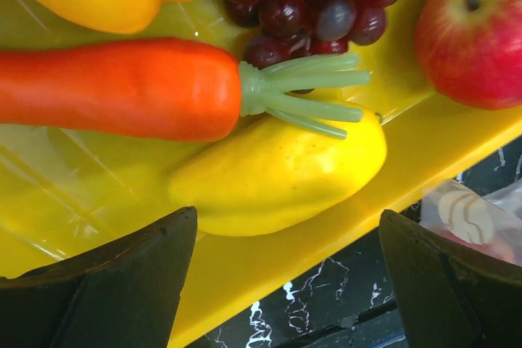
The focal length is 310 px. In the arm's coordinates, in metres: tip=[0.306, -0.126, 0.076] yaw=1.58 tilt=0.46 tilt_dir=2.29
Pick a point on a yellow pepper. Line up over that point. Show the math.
Yellow pepper: at (280, 170)
Spot straight below the gripper: (281, 204)
Offset right in the picture ~ 0.001 m
Offset up in the picture ~ 0.018 m
Picture right, in the arm's axes = (cos(yaw), sin(yaw)) = (cos(1.58), sin(1.58)) = (-0.009, 1.000)
Picture up, in the arm's axes = (-sin(yaw), cos(yaw)) = (-1.000, -0.009)
Move = offset right * picture right + offset up * picture up = 0.001 * (-0.009, 1.000) + 0.018 * (-1.000, -0.009) = (-0.018, 0.001) m
New position = tip + move = (0.306, -0.126) + (-0.018, 0.001) = (0.288, -0.125) m
Distance to move = sqrt((-0.018)**2 + 0.001**2) = 0.018 m
Lined up already (within 0.02 m)? 0.018 < 0.02, so yes
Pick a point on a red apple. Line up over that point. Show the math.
Red apple: at (504, 47)
Spot straight below the gripper: (281, 204)
Offset right in the picture ~ 0.099 m
Offset up in the picture ~ 0.070 m
Picture right, in the arm's axes = (cos(yaw), sin(yaw)) = (cos(1.58), sin(1.58)) = (-0.009, 1.000)
Picture up, in the arm's axes = (-sin(yaw), cos(yaw)) = (-1.000, -0.009)
Move = offset right * picture right + offset up * picture up = 0.099 * (-0.009, 1.000) + 0.070 * (-1.000, -0.009) = (-0.071, 0.098) m
New position = tip + move = (0.306, -0.126) + (-0.071, 0.098) = (0.235, -0.028) m
Distance to move = sqrt((-0.071)**2 + 0.098**2) = 0.121 m
Lined up already (within 0.02 m)? 0.121 >= 0.02, so no
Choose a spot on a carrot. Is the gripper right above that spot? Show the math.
Carrot: at (113, 87)
Spot straight below the gripper: (281, 204)
Offset right in the picture ~ -0.058 m
Offset up in the picture ~ 0.063 m
Picture right, in the arm's axes = (cos(yaw), sin(yaw)) = (cos(1.58), sin(1.58)) = (-0.009, 1.000)
Picture up, in the arm's axes = (-sin(yaw), cos(yaw)) = (-1.000, -0.009)
Move = offset right * picture right + offset up * picture up = -0.058 * (-0.009, 1.000) + 0.063 * (-1.000, -0.009) = (-0.062, -0.059) m
New position = tip + move = (0.306, -0.126) + (-0.062, -0.059) = (0.244, -0.185) m
Distance to move = sqrt((-0.062)**2 + (-0.059)**2) = 0.086 m
Lined up (within 0.02 m)? 0.086 >= 0.02, so no
